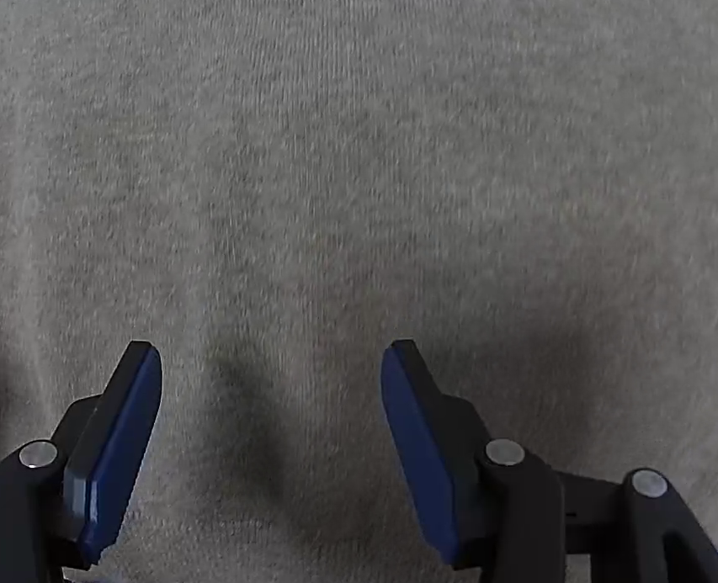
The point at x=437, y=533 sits 7.9 cm from the camera.
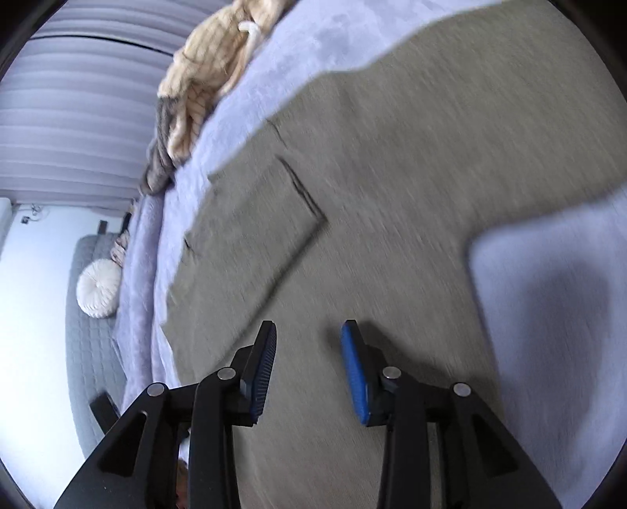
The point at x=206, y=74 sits 28.1 cm from the camera.
